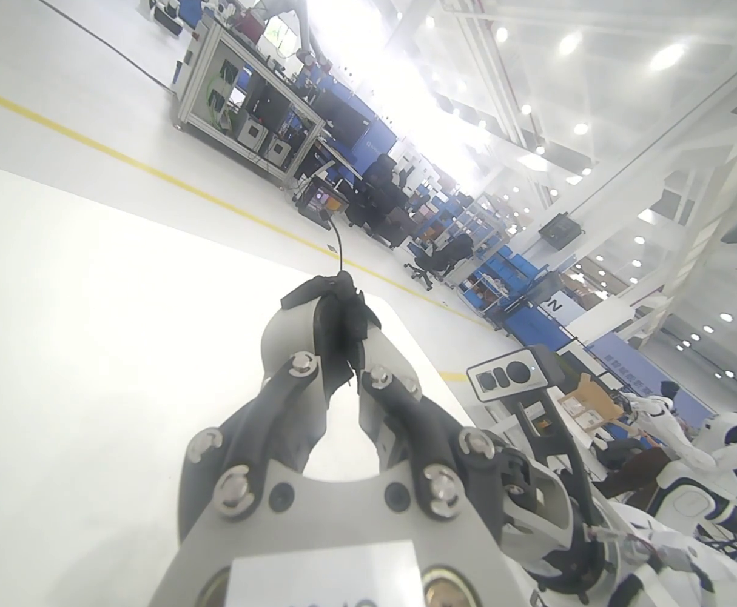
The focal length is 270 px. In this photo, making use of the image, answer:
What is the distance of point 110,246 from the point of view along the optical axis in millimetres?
331

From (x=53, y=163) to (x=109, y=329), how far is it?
176.6cm

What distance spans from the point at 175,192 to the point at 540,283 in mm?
7014

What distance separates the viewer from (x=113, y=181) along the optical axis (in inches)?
55.55

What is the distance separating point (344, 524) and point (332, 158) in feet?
12.65

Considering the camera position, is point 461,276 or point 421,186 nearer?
point 421,186

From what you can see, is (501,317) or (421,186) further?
(501,317)

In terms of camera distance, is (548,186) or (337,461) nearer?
(337,461)

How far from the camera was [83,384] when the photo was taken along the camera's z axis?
0.22 meters

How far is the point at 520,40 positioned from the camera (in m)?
5.84

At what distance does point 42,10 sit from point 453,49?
7102mm

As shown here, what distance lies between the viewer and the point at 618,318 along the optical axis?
22.264ft

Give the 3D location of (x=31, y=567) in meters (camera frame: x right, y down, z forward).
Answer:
(-0.203, 0.159, 0.144)

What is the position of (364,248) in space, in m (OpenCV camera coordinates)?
(-0.082, -0.814, 4.002)

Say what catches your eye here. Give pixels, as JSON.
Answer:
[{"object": "black zip tie", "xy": [341, 248]}]

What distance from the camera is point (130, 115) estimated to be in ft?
6.73

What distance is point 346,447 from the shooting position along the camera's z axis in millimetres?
378

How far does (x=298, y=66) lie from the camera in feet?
10.10
